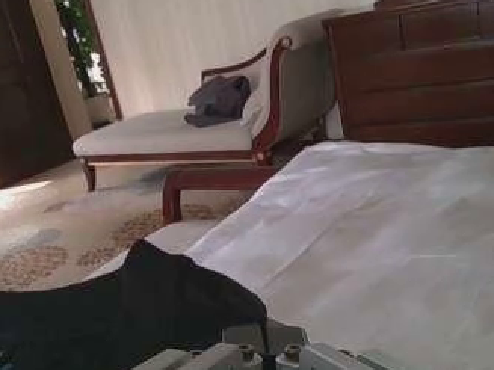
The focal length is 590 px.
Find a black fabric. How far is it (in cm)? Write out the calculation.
Position in the image: (219, 98)
Edges: (213, 77), (220, 122)
Apparent size = sqrt((220 - 213)**2 + (122 - 77)**2) = 46 px
True size ~ 28.6 cm
Distance from the camera = focal length * true size / apparent size = 590 * 28.6 / 46 = 366.8 cm
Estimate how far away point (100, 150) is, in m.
3.961
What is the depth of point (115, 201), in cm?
379.9
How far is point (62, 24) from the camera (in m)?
5.144
